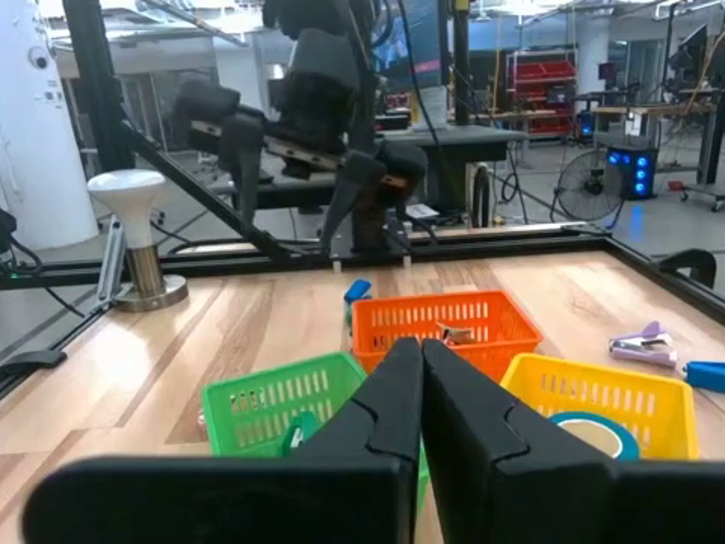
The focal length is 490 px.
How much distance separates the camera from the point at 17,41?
306.7cm

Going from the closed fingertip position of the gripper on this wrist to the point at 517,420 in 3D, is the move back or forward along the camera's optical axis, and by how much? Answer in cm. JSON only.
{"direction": "back", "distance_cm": 4.2}

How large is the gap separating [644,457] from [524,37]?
4448mm

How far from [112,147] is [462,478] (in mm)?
745

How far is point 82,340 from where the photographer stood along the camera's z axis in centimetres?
57.6

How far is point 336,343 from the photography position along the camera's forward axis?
526mm

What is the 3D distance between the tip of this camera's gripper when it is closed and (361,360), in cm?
28.3

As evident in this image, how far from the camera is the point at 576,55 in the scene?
13.154 ft

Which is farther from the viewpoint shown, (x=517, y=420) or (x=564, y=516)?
(x=517, y=420)

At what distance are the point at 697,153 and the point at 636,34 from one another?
3.651 ft

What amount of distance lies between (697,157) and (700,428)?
4.542m

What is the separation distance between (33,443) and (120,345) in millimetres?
171

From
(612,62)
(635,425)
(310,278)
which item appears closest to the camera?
(635,425)

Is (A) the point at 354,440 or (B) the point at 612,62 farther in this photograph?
(B) the point at 612,62

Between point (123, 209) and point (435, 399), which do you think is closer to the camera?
point (435, 399)

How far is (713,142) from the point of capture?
3435 mm

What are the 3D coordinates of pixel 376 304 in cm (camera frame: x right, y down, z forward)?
(1.4, 3.2, 48.5)

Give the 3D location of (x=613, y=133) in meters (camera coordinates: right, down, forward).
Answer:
(1.927, -1.059, 3.690)

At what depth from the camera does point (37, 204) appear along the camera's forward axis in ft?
10.886

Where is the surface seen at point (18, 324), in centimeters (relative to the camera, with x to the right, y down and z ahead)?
(-173.7, 26.4, 249.5)

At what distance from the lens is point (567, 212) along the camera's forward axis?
10.853 ft

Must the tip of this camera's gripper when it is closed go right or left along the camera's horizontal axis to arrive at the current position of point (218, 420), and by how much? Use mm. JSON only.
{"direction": "left", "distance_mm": 113}

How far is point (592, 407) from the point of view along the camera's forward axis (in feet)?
1.118

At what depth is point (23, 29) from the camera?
120.54 inches

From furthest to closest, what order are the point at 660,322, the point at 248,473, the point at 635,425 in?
the point at 660,322 → the point at 635,425 → the point at 248,473

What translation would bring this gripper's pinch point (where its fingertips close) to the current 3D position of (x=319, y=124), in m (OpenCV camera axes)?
(-0.045, -0.128, 0.256)

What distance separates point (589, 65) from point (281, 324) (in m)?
4.350
